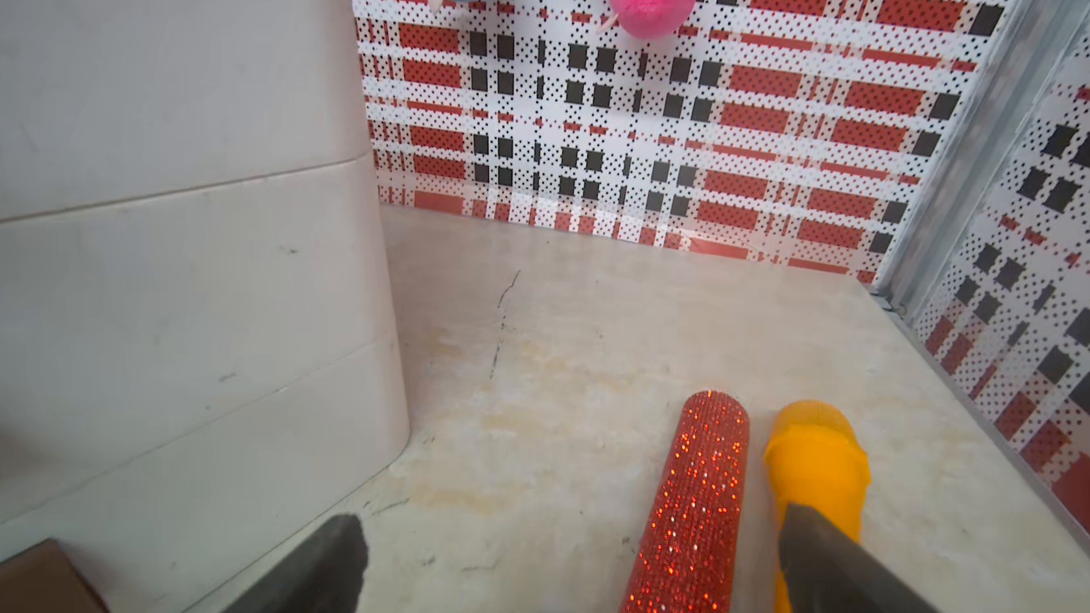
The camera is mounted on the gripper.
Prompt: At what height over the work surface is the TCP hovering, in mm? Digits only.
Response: 112

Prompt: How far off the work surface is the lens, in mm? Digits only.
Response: 204

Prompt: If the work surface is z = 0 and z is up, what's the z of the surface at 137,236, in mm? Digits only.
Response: 143

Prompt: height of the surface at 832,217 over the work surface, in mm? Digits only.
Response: 54

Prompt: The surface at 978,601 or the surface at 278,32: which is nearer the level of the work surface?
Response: surface at 978,601

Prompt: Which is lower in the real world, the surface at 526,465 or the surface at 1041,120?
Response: surface at 526,465

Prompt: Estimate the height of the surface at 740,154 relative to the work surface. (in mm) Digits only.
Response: 102

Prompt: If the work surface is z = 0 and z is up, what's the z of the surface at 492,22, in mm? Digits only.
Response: 191

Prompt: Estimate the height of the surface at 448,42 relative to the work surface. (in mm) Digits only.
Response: 168

